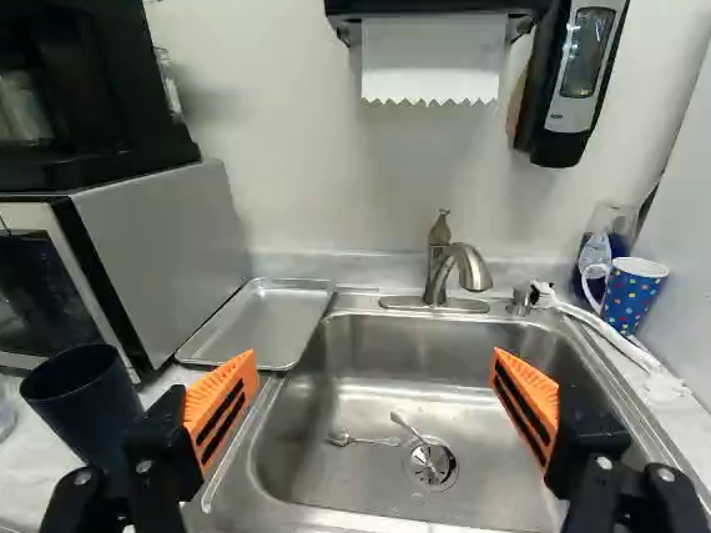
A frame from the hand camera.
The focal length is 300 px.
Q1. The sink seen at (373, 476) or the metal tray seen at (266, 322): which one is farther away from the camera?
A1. the metal tray

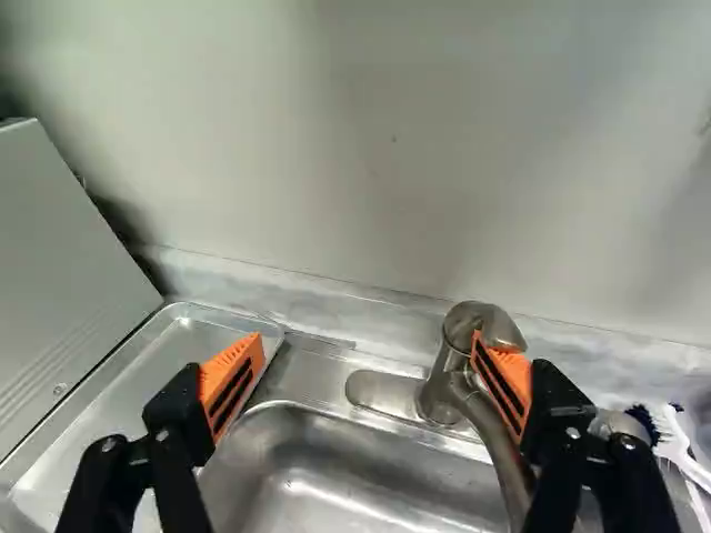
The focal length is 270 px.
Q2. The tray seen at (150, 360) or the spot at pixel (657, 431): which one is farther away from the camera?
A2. the tray seen at (150, 360)

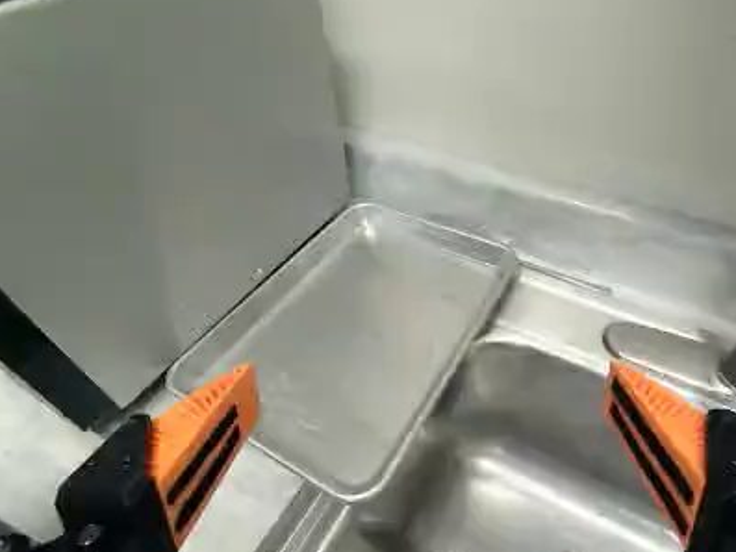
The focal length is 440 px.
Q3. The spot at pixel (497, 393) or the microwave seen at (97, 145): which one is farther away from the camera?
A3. the spot at pixel (497, 393)

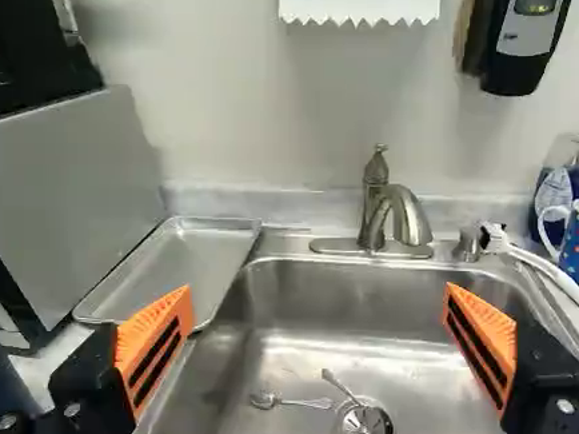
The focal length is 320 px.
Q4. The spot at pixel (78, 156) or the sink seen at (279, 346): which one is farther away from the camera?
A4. the sink seen at (279, 346)

